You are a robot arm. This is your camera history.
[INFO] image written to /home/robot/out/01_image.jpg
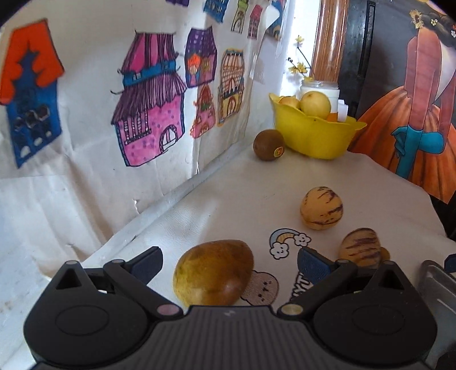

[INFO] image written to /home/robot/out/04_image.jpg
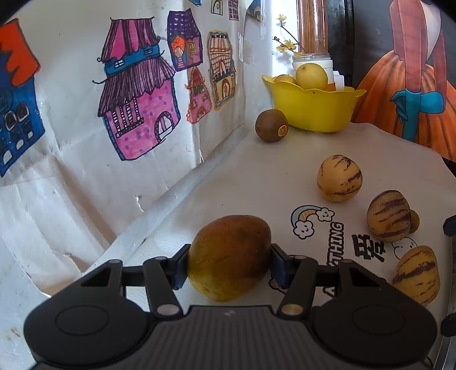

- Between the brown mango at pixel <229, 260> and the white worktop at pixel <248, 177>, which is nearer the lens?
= brown mango
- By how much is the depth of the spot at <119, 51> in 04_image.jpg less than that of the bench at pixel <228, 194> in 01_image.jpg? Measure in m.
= 0.175
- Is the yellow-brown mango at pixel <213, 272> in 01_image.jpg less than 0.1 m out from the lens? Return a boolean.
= false
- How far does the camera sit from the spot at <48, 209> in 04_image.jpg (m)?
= 0.086
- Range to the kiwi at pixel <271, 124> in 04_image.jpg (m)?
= 0.329
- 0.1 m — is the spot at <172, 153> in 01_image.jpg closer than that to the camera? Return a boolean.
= false
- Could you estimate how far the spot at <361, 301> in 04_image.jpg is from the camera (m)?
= 0.056
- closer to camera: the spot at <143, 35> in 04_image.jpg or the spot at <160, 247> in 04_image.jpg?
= spot at <143, 35> in 04_image.jpg
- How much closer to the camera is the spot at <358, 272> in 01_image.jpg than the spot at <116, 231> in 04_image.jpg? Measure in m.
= 0.042
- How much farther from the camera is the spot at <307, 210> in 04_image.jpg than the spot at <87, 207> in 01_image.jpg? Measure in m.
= 0.091
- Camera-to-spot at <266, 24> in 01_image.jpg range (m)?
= 0.260
